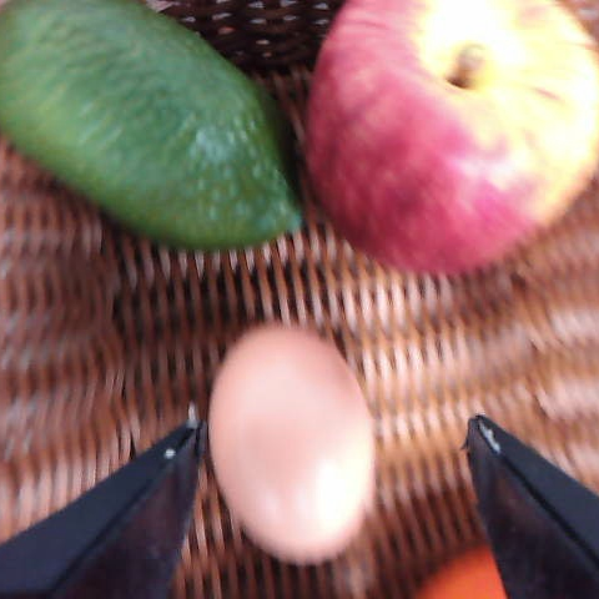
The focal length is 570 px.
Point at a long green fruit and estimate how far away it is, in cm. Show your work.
Position in the image: (131, 117)
Edge pixels: (93, 202), (204, 40)
Size in the image = √((204 - 93)² + (202 - 40)²) = 196 px
Physical size ≈ 4.8 cm
Depth = focal length × physical size / size in the image = 570 × 4.8 / 196 = 14.0 cm
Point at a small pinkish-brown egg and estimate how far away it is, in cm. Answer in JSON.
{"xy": [291, 438], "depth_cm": 14.2}
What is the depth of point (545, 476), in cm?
9.7
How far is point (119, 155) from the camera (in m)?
0.13
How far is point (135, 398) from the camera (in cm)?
17.5
